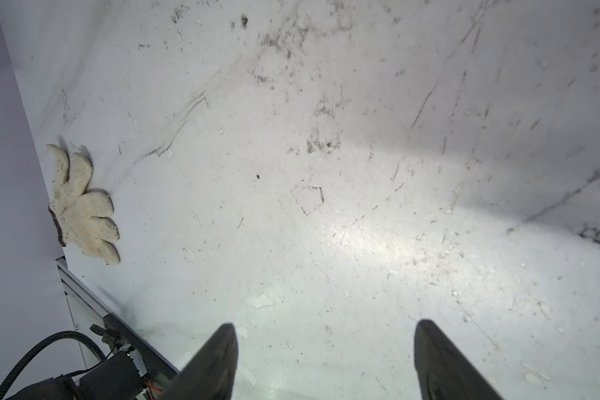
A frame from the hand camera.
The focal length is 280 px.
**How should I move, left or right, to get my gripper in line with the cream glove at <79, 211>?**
left

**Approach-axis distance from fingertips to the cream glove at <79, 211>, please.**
262 millimetres

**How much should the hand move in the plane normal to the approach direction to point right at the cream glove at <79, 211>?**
left: 343 millimetres; down: 120 millimetres

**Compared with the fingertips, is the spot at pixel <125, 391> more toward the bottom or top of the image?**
bottom

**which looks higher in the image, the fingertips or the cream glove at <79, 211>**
the cream glove at <79, 211>

